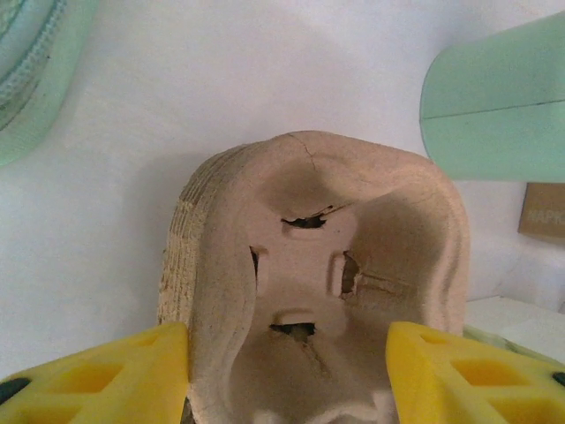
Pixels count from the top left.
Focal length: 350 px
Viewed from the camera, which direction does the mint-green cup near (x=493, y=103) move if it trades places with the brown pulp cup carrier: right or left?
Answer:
left
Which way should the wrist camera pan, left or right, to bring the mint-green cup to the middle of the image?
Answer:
right
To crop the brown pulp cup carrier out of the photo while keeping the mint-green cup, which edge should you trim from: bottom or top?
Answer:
bottom
